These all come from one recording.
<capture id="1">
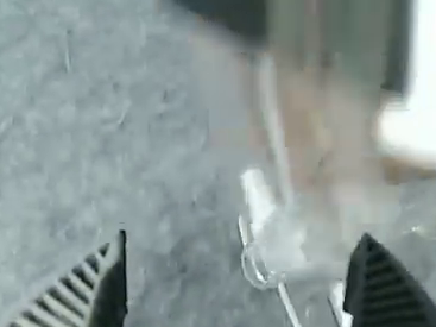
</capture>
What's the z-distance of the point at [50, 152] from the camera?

It's roughly 258 mm from the lens.

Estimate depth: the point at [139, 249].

I'd say 231 mm.

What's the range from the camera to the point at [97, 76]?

Around 295 mm.

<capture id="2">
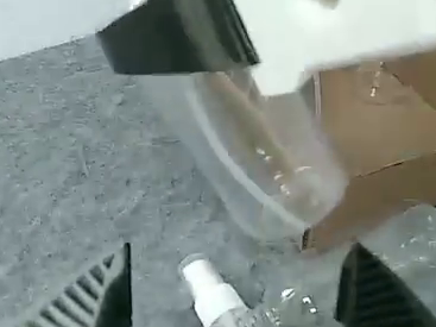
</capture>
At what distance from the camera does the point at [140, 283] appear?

Roughly 251 mm.

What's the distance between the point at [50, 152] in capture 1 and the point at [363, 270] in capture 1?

Looks like 184 mm.

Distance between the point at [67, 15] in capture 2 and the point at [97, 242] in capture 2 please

Best guess: 227 mm.

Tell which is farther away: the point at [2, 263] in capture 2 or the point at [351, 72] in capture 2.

The point at [351, 72] in capture 2, by depth.

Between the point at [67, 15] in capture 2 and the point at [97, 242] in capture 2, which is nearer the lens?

The point at [97, 242] in capture 2 is in front.

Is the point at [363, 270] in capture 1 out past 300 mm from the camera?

No

